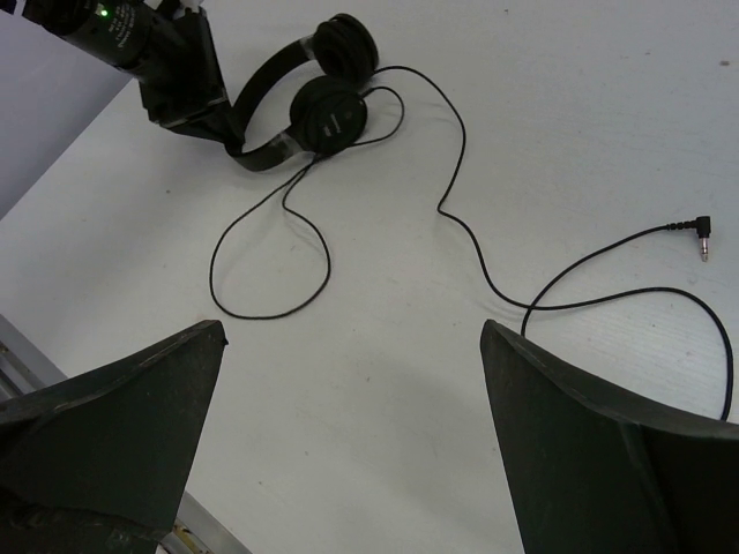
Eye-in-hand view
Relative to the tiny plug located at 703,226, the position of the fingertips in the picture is lower.
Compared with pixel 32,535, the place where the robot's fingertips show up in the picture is higher.
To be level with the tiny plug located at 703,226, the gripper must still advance 13 centimeters.
